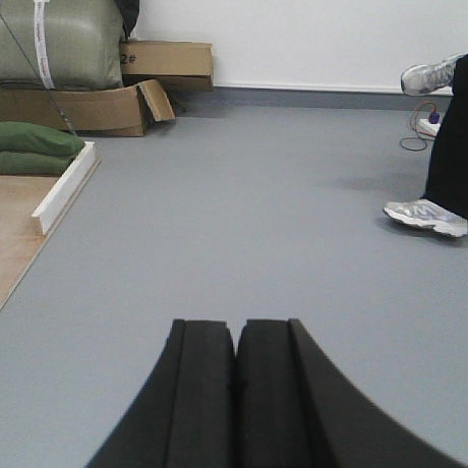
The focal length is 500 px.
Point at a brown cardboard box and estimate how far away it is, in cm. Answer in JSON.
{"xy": [182, 65], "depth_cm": 266.0}
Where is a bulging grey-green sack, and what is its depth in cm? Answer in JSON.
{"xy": [83, 24], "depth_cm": 237.5}
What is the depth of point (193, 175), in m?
2.24
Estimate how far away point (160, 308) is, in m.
1.48
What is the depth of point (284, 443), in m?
0.10
